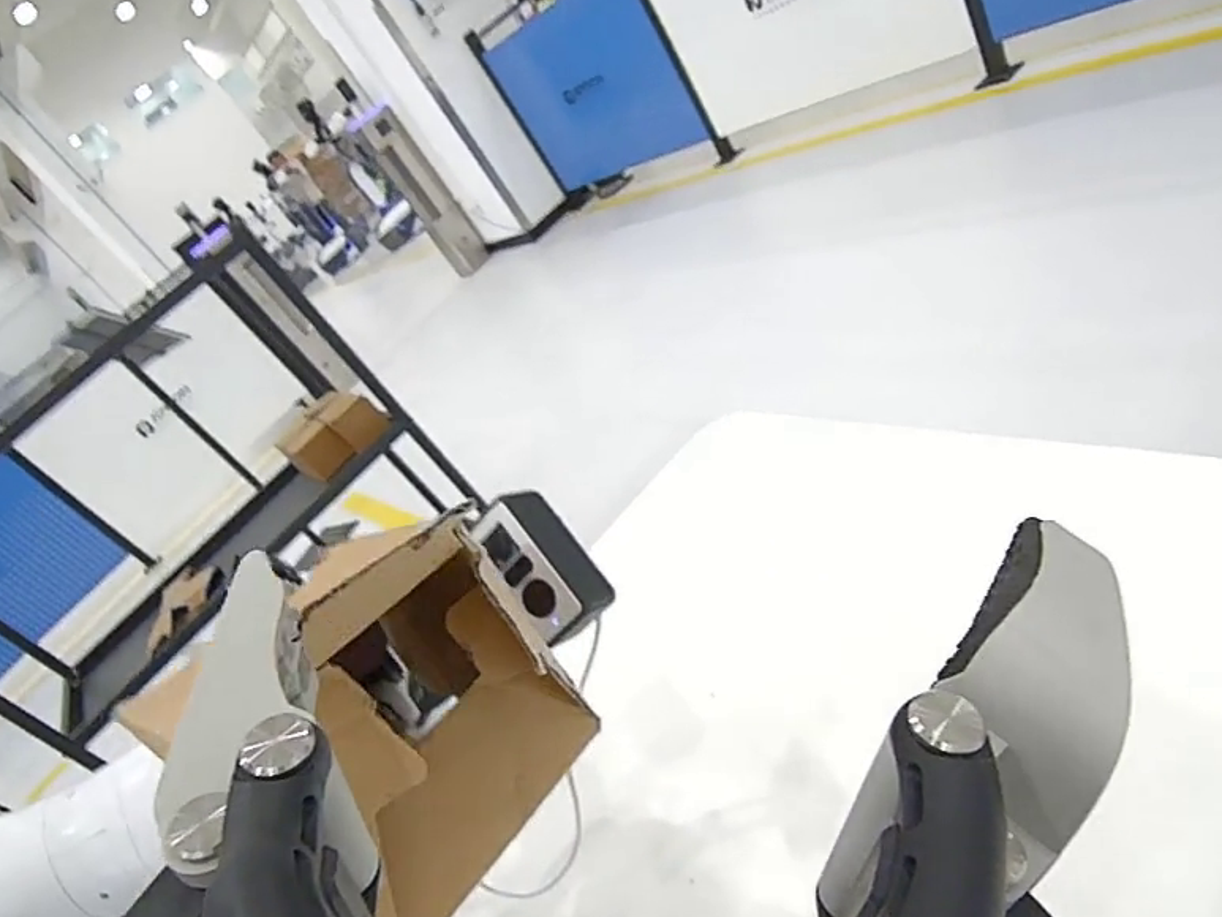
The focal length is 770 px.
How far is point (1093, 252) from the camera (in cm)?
172.0
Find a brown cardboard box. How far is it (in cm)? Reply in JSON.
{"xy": [342, 426], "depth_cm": 136.8}
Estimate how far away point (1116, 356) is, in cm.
146.0
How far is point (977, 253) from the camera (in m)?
1.972
